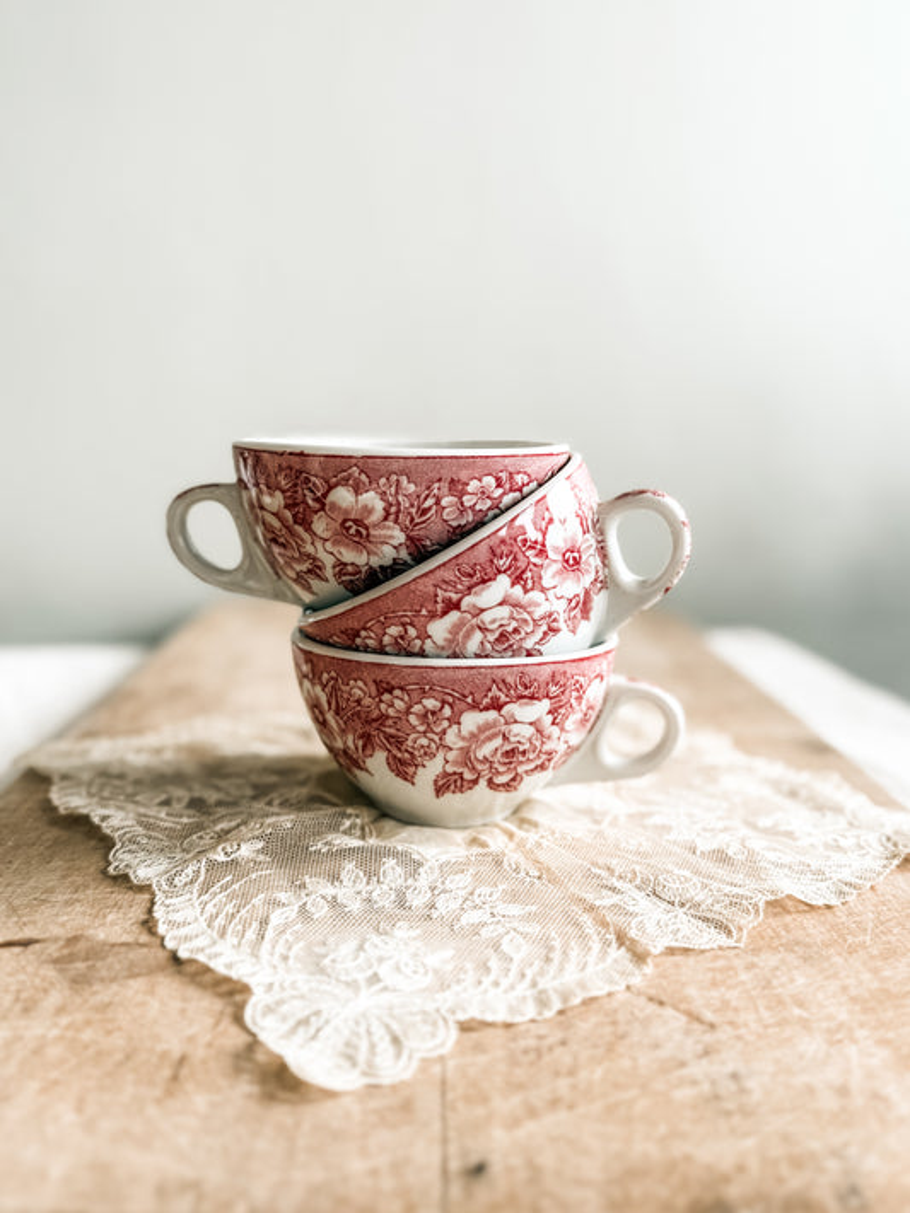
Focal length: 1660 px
depth of the teacup at 352,509: 46 centimetres
pixel 892,993 distance from viewpoint: 41 centimetres
the lower teacup at 468,724 z-depth: 48 centimetres
